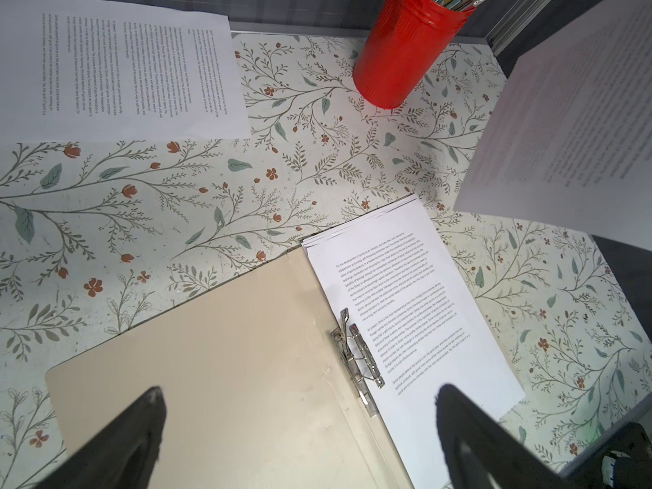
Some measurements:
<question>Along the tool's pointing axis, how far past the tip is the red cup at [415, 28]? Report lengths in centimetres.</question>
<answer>Roughly 37.9 cm.</answer>
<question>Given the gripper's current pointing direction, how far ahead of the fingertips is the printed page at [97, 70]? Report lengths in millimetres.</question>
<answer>Roughly 344 mm.</answer>
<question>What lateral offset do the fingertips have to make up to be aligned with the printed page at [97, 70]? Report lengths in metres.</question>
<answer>Left: 0.252 m.</answer>
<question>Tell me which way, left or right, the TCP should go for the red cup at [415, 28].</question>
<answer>Right.</answer>
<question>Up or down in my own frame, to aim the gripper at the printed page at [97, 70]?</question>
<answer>Up.</answer>
